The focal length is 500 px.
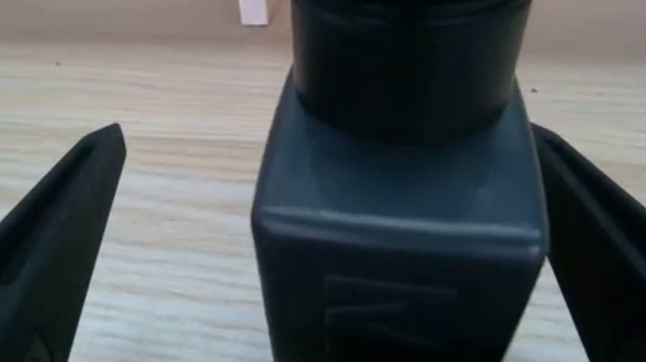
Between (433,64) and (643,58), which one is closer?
(433,64)

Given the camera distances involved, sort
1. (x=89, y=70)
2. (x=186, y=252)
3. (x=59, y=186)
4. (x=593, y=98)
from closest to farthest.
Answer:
(x=59, y=186), (x=186, y=252), (x=593, y=98), (x=89, y=70)

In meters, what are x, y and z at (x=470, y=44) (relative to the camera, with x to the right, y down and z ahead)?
(0.016, -0.015, 0.057)

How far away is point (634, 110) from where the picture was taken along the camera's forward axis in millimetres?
227

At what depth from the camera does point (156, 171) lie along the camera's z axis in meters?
0.209

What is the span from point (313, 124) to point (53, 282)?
2.06 inches

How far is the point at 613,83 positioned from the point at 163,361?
23.1cm

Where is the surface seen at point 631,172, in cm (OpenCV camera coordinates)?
(11.8, -0.3, 20.0)

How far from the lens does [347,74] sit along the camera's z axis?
0.061 meters

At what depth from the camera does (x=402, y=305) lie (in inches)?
2.49

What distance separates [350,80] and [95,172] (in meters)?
0.064

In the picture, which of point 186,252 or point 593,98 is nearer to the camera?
point 186,252

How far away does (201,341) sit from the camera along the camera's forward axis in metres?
0.153

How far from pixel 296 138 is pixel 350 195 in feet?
0.040

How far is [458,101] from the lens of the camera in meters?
0.062

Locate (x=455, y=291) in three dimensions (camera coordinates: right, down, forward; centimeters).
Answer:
(1.5, 1.3, 6.0)

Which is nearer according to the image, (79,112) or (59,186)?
(59,186)

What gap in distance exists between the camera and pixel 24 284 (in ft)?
0.238

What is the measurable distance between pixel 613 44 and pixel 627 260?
0.224 m

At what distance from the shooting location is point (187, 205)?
7.63 inches

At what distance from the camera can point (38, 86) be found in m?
0.265

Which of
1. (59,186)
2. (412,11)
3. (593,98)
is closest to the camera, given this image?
(412,11)
